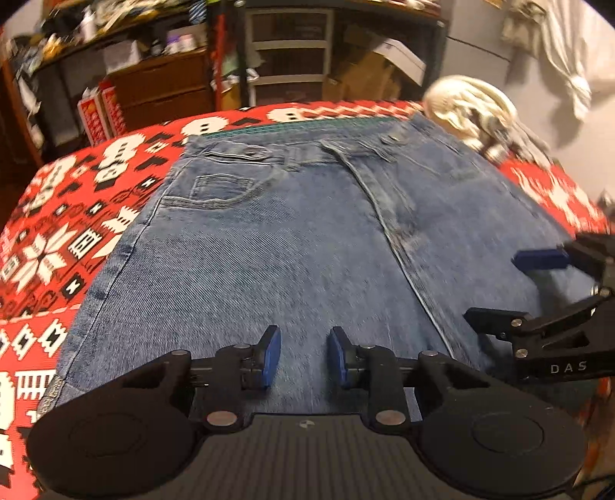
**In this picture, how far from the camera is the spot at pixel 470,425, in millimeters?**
About 52 millimeters.

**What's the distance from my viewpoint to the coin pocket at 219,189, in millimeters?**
Roughly 248 millimeters.

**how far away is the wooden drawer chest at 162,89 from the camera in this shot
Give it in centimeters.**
I'd say 104 centimeters.

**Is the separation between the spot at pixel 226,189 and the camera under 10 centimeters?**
no

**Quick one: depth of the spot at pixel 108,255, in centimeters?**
The camera is 21 centimeters from the spot at pixel 108,255.

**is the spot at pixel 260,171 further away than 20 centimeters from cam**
yes

